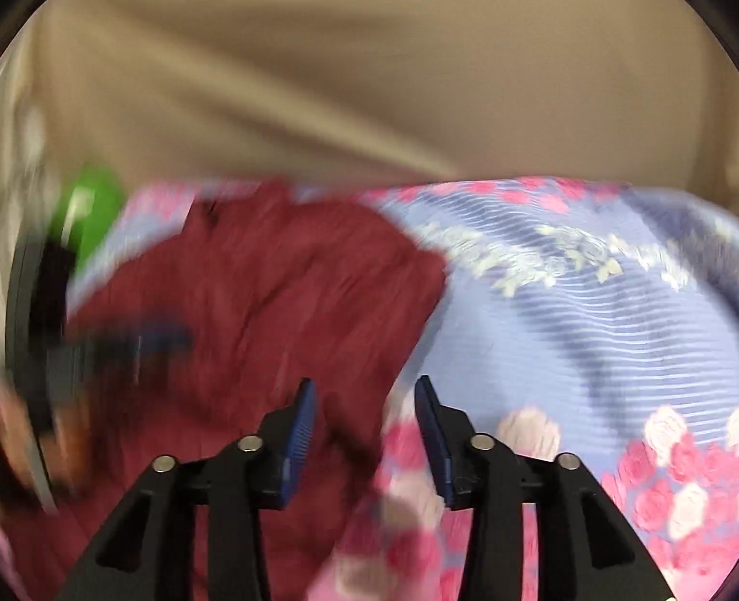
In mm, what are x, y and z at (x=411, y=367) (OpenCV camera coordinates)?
(30, 49, 211)

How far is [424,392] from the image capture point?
0.11 metres

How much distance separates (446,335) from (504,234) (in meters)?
0.12

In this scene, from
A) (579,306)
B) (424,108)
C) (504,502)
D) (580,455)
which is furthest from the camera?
(424,108)

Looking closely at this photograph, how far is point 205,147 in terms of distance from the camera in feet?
1.23

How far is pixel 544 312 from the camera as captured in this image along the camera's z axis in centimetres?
20.0

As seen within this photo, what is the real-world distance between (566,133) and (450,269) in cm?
18.7

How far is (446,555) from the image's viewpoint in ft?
0.41

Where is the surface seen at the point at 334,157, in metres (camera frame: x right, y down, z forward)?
(-0.042, -0.176, 0.335)

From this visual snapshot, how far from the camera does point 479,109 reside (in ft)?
0.75

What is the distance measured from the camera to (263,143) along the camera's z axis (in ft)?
1.12

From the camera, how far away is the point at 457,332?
0.22 meters

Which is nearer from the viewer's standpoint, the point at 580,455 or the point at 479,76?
the point at 580,455

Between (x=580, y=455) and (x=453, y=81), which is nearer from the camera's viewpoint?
(x=580, y=455)

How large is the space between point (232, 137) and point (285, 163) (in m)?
0.10

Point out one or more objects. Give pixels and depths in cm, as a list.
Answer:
- sheet (580, 326): 18.0 cm

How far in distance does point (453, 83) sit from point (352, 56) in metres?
0.10

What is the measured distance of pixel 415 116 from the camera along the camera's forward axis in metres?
0.26
